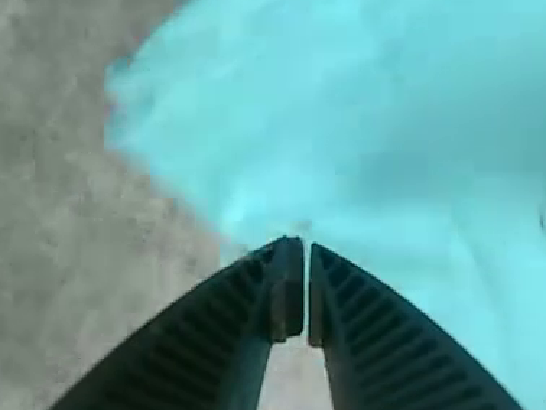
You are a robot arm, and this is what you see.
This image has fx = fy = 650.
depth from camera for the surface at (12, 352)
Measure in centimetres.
23.3

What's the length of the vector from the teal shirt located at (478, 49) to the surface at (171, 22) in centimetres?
7.2

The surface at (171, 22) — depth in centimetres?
15.4

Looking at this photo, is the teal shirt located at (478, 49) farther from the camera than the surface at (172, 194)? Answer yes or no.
No.

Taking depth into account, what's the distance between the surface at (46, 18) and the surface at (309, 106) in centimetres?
6.5

